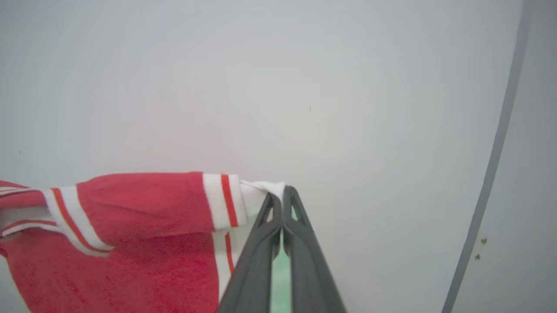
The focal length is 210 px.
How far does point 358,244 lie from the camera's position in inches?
13.38

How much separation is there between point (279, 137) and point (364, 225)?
189mm

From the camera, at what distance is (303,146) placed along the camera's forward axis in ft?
0.98

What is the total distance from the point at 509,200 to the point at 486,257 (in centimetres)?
11.9

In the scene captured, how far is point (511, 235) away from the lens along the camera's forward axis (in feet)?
1.16

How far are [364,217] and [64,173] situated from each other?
0.49 m

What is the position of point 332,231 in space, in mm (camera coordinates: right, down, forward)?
(86, 118, 336)

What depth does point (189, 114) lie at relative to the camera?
27.0 centimetres

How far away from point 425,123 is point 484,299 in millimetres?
408

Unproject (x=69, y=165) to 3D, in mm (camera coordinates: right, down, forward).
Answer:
(-340, 17, 341)

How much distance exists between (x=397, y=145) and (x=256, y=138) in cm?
19.2

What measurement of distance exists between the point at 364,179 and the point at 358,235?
95 mm

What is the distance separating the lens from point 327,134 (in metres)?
0.29

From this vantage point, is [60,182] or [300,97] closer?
[300,97]

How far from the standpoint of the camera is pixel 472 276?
382mm

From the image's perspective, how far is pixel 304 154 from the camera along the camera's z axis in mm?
303

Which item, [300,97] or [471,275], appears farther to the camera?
[471,275]

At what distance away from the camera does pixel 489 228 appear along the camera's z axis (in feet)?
1.16

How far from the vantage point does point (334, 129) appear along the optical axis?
0.29 m

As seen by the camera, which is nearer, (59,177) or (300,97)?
(300,97)

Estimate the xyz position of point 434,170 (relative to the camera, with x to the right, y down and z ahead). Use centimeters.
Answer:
(21.5, 2.0, 29.1)
